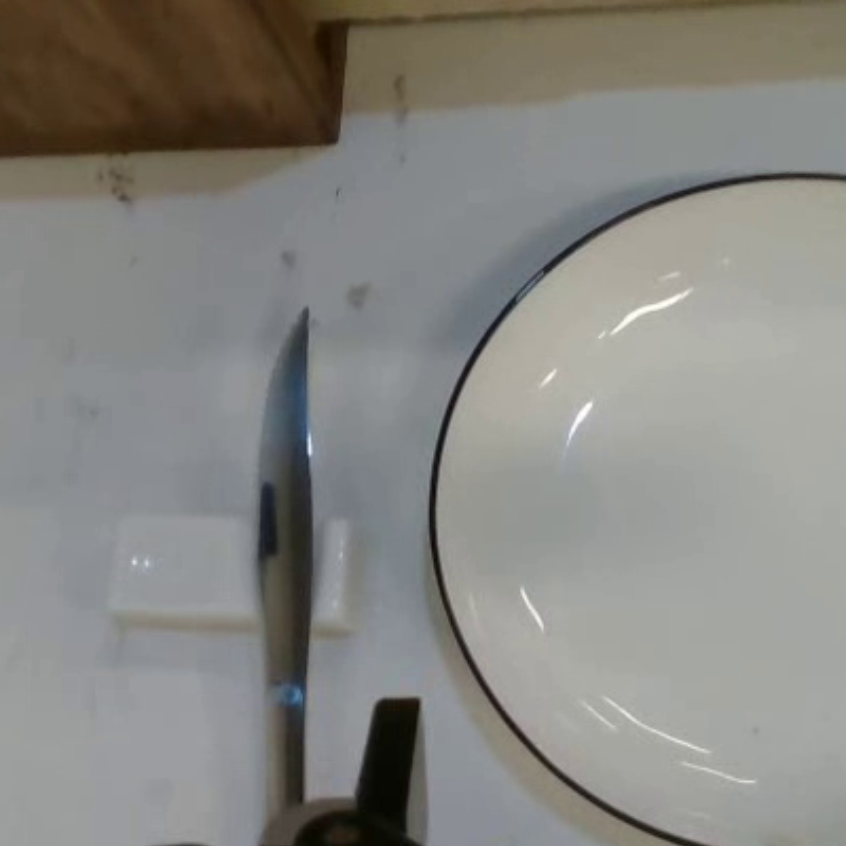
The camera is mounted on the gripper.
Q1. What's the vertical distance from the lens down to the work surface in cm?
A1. 35.6 centimetres.

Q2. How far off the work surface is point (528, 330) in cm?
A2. 2.5 centimetres.

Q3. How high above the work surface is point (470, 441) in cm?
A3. 2.8 centimetres.

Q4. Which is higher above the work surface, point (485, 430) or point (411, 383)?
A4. Point (485, 430).

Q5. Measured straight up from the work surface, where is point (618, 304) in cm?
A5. 1.6 centimetres.

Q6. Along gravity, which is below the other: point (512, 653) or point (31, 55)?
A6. Point (512, 653).

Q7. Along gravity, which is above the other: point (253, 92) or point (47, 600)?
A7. Point (253, 92).

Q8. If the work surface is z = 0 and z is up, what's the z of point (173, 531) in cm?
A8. 1.5 centimetres.

